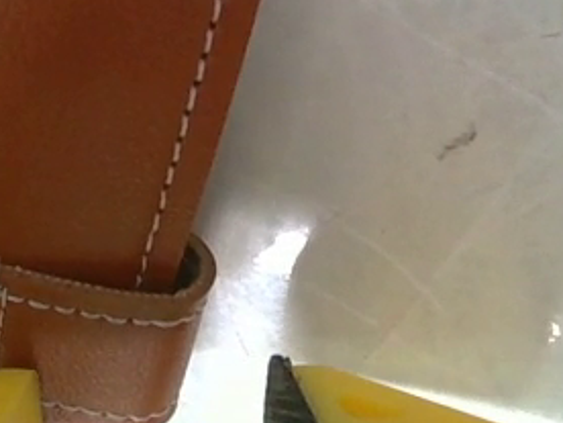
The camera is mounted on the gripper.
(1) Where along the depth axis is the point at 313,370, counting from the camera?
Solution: Approximately 9.0 centimeters.
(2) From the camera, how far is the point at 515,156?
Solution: It's 8.8 centimeters away.
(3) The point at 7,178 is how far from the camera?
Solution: 7.6 centimeters.
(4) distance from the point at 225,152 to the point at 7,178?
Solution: It's about 2.6 centimeters.
